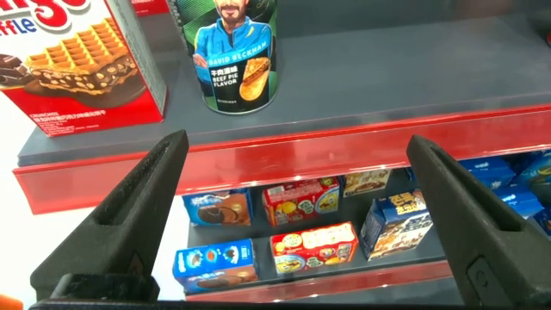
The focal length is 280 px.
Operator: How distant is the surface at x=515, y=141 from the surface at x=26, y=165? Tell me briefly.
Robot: They're about 15.4 inches apart.
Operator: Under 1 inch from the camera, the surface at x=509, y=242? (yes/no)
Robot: no
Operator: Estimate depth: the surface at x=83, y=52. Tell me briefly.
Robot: The surface at x=83, y=52 sits about 7.2 inches away.
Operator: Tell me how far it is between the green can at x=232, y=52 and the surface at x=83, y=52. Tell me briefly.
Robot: I'd say 3.9 inches.
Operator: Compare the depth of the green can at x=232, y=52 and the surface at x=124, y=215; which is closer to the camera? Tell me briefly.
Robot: The surface at x=124, y=215.
